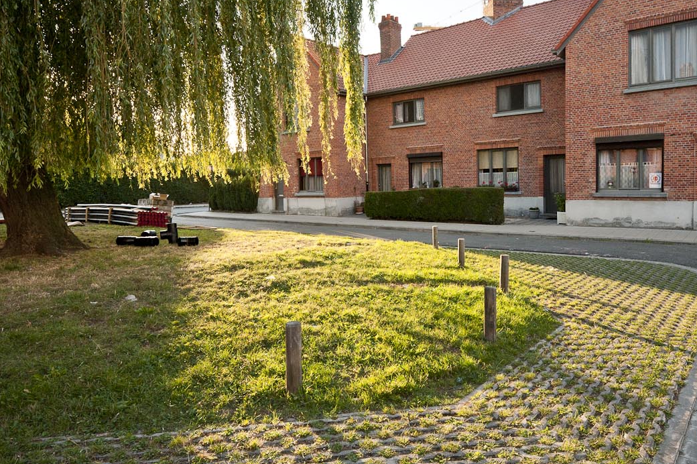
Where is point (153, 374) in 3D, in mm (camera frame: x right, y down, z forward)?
(-1722, 1254, 5074)

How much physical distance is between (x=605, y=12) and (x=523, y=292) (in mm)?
13303

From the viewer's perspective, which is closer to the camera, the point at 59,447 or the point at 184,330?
the point at 59,447

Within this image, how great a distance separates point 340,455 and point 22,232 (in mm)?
9161

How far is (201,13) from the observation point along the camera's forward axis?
6.36m

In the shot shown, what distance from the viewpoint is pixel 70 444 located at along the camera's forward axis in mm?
4009

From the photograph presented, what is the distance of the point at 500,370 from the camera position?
17.1ft

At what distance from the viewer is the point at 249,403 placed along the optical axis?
454 centimetres

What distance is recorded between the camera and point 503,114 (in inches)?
828

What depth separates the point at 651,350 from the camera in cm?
561

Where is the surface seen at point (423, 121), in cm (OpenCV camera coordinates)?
(335, -495, 2384)

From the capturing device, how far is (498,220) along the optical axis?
1919 cm

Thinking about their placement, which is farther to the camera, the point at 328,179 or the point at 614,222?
the point at 328,179

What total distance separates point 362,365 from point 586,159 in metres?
15.2

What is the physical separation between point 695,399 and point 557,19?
20.3 meters

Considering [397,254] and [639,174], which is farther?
[639,174]

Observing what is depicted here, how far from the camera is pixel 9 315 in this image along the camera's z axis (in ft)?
21.9

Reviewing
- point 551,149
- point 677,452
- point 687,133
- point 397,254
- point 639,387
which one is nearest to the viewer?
point 677,452

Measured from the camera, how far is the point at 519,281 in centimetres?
863

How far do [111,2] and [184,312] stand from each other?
3539 mm

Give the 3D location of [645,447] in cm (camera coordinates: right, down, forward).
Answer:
(206, 148, 373)

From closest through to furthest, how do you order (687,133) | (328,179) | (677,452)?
(677,452), (687,133), (328,179)

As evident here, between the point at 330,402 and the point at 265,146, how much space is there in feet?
11.7
